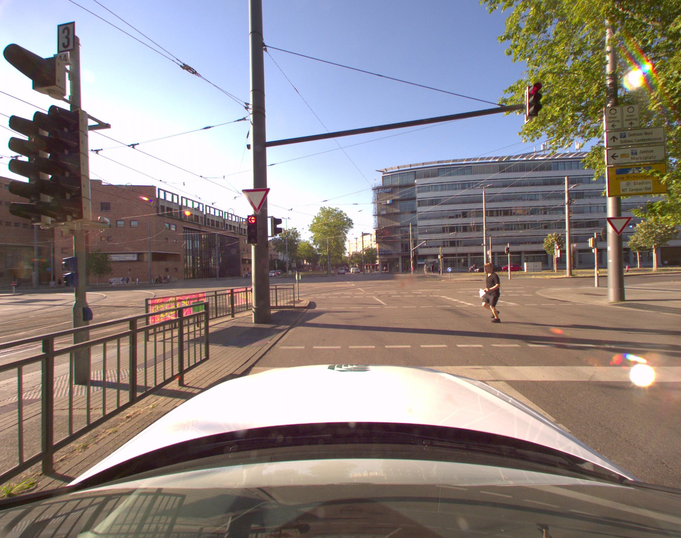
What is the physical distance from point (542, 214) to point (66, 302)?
75633mm

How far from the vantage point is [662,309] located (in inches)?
332

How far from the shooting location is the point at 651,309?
27.8ft

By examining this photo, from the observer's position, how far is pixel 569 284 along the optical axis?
18891mm

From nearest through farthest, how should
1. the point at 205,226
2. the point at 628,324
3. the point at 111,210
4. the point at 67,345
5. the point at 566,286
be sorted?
the point at 67,345 < the point at 628,324 < the point at 566,286 < the point at 111,210 < the point at 205,226

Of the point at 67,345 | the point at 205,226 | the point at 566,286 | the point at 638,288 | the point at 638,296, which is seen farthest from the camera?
the point at 205,226

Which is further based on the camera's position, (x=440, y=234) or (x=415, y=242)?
(x=415, y=242)

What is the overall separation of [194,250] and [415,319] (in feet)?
225

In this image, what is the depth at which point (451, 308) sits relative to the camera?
9.41m

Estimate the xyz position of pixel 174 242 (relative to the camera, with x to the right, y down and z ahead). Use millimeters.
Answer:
(-39237, -5708, 58680)

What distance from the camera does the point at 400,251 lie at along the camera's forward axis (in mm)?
62500

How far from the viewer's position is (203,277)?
218 feet

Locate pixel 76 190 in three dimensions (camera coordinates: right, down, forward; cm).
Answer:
(-330, -94, 312)

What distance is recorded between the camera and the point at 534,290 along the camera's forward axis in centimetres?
1546

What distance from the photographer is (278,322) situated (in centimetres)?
744

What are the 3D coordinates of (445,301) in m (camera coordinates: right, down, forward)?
(4.51, 1.52, 11.44)

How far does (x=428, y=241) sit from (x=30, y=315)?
59.2m

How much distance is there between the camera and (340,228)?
67430 millimetres

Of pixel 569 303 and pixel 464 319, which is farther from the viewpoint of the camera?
pixel 569 303

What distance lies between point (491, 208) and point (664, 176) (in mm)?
53112

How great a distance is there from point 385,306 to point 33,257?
67085 mm

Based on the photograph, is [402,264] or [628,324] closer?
[628,324]

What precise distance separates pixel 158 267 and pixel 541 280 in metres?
65.1
